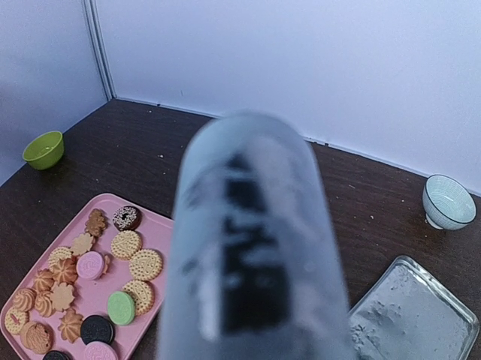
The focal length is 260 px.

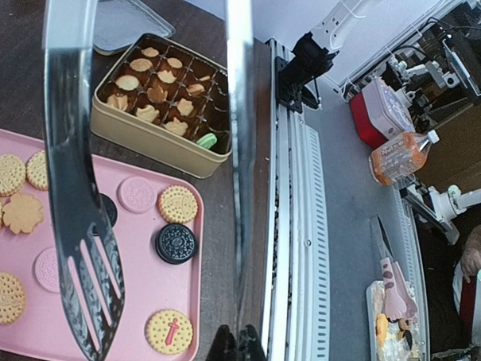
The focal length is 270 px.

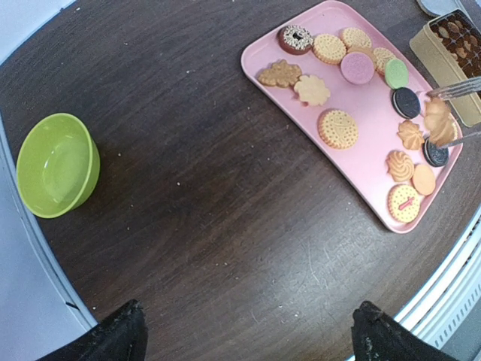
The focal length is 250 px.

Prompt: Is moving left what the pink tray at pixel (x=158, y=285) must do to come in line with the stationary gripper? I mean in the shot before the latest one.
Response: no

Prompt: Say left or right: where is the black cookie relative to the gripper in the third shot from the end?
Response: left

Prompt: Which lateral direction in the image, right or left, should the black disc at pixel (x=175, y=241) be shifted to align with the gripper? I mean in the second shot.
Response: right

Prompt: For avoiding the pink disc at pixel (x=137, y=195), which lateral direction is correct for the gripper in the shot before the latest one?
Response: right

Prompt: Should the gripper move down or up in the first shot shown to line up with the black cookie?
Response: down

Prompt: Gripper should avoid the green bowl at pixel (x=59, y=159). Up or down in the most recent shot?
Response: down

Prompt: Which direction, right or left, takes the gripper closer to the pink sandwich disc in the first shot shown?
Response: left

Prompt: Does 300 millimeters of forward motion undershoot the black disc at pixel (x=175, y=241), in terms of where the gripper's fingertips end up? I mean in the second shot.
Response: no

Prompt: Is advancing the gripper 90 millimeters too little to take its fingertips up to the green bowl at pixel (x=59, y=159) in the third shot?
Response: yes

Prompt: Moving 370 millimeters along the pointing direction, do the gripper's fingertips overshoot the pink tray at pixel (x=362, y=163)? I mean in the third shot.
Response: yes

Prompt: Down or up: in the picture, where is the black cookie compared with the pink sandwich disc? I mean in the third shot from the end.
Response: down

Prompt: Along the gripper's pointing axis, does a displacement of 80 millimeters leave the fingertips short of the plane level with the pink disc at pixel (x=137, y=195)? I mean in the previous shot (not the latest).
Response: yes

